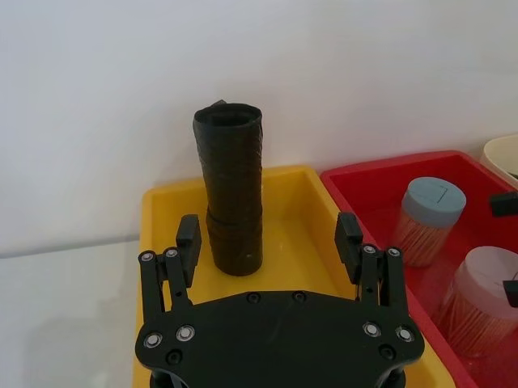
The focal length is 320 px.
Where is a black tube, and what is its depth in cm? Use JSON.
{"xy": [227, 128], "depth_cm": 22.1}
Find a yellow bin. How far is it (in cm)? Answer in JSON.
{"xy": [301, 212], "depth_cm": 38.6}
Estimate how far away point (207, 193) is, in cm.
27.1
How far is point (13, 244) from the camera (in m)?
0.361
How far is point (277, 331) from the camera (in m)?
0.100
